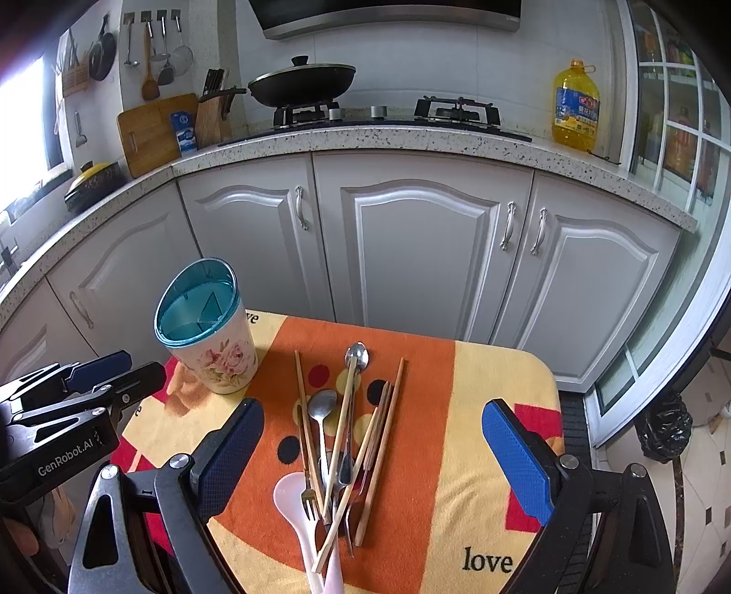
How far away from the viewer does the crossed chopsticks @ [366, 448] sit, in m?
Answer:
0.284
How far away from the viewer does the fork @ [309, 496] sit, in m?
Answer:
0.246
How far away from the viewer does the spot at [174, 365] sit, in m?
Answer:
0.381
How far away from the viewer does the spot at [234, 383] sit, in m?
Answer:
0.335
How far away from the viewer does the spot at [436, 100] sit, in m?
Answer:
0.560
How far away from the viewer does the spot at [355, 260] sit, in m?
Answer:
0.670
